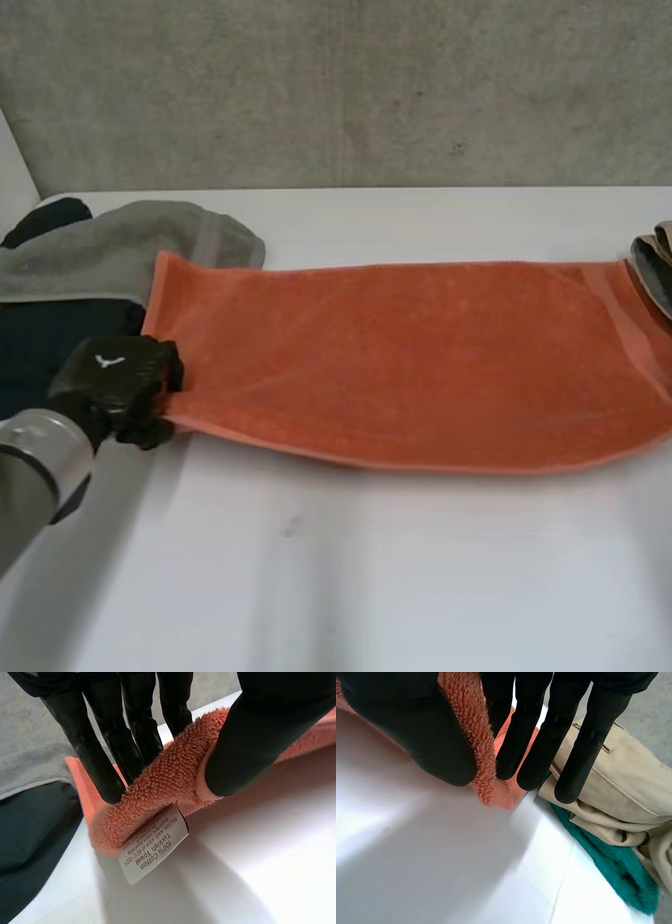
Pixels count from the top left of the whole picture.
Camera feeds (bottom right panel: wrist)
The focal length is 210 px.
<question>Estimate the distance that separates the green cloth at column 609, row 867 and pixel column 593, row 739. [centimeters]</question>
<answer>18.1 centimeters</answer>
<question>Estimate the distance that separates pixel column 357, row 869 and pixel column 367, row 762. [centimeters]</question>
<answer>7.8 centimeters</answer>
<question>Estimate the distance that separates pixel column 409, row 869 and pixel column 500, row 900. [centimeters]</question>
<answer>6.8 centimeters</answer>
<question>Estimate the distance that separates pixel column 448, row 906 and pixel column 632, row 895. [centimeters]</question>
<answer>20.1 centimeters</answer>
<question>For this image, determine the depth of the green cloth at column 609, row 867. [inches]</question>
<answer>9.3 inches</answer>
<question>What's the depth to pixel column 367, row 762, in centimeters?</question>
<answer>15.1 centimeters</answer>
